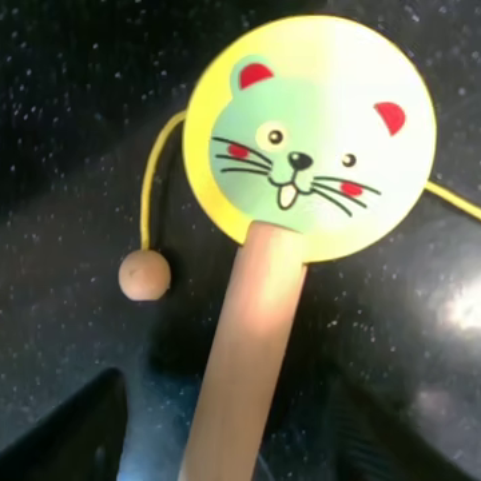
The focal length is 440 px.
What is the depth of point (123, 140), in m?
0.104
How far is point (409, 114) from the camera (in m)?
0.081
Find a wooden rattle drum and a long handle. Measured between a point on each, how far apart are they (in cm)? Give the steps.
Wooden rattle drum: pixel (306, 127), depth: about 8.3 cm
Long handle: pixel (242, 361), depth: about 8.5 cm
Gap in the image plane: about 4.7 cm
Depth gap = 8.5 - 8.3 = 0.2 cm
Straight-line distance = sqrt(gap in the image plane^2 + depth gap^2) = sqrt(4.7^2 + 0.2^2) = 4.7 cm
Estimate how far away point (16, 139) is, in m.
0.108
